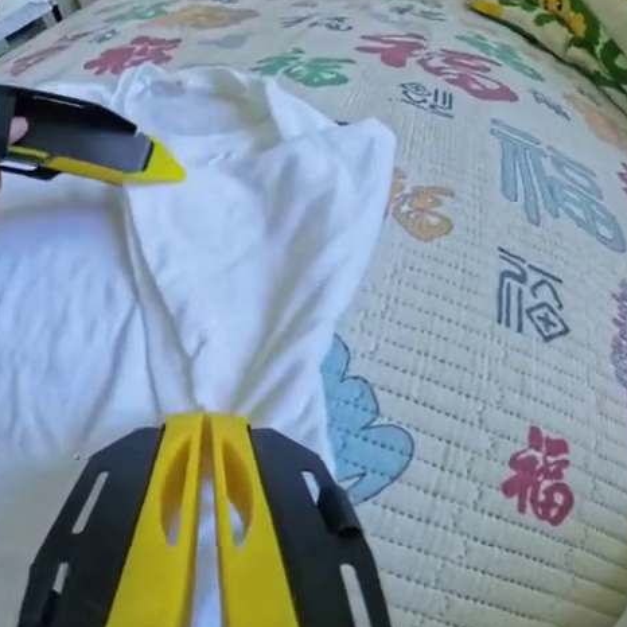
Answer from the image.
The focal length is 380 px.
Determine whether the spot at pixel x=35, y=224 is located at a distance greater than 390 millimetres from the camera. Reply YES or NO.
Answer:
NO
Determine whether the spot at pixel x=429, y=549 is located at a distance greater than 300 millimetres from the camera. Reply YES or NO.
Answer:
NO
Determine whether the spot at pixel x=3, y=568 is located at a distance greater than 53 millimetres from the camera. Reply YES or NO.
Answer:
YES
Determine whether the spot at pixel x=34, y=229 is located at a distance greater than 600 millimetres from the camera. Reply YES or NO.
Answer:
NO
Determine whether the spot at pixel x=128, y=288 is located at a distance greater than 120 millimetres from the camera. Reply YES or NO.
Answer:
YES
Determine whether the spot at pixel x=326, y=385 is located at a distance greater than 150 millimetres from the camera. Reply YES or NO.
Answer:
YES
